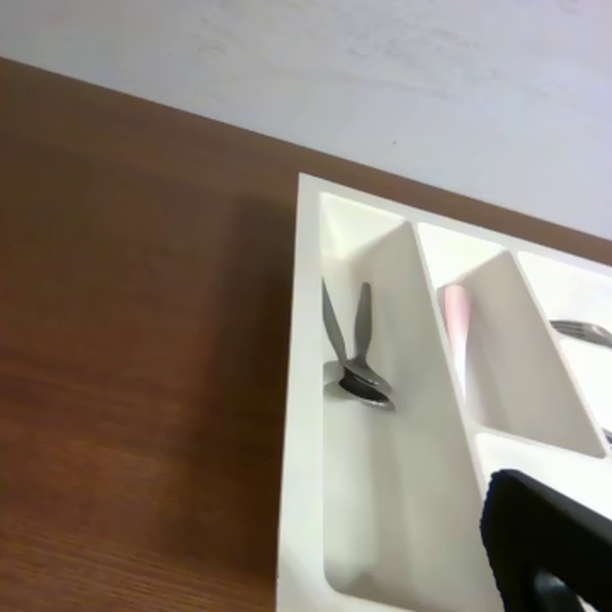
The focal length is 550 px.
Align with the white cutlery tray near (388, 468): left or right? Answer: right
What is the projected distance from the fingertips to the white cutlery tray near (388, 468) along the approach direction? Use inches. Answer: 6.4
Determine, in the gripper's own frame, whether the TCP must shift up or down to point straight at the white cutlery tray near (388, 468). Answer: down
